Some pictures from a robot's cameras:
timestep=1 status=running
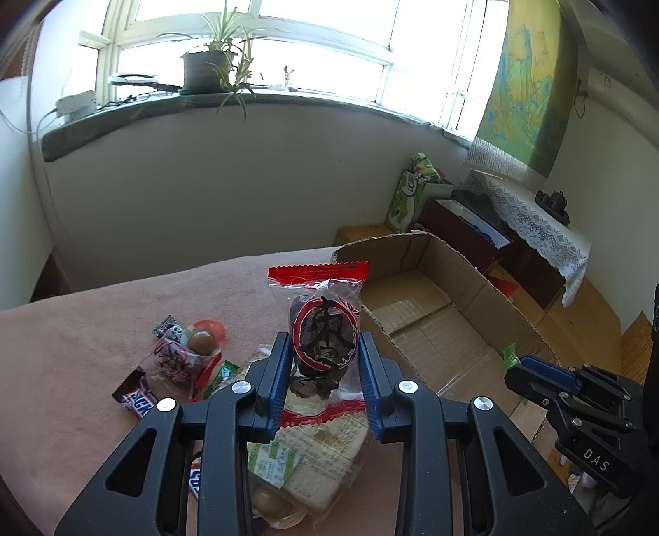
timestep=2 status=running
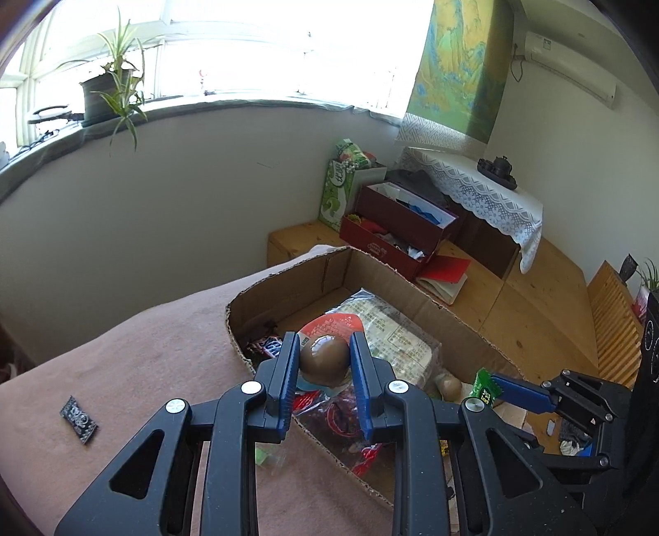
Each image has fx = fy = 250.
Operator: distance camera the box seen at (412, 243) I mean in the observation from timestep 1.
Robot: 316 mm.
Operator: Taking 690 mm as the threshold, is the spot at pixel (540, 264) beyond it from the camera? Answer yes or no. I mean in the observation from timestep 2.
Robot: Yes.
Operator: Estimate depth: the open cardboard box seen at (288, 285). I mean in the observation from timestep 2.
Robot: 249 mm.
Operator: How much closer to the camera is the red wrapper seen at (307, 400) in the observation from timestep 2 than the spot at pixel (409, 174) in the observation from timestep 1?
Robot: 637 mm.
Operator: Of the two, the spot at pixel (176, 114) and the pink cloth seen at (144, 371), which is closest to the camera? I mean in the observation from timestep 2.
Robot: The pink cloth seen at (144, 371).
